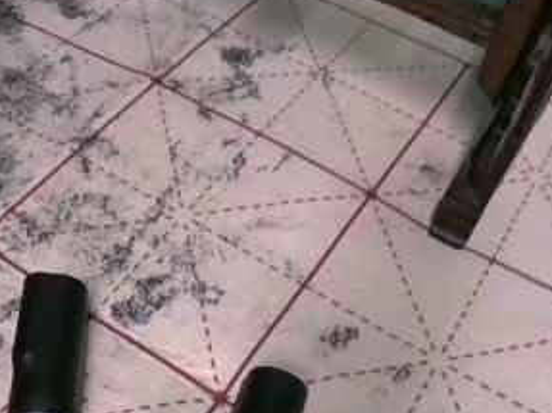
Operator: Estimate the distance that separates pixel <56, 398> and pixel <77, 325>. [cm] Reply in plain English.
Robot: I'd say 2.5 centimetres.
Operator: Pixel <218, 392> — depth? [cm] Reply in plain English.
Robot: I'd say 22.2 centimetres.
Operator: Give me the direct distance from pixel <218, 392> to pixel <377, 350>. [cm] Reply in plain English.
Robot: My estimate is 5.2 centimetres.
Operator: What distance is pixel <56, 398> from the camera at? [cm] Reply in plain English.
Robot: Depth: 20.1 centimetres.
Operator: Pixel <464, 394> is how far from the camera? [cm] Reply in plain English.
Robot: It's about 23.0 centimetres away.
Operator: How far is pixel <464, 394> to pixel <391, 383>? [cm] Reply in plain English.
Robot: Around 2.2 centimetres, point to point.
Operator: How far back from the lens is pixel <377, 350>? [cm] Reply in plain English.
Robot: It's 23.7 centimetres away.
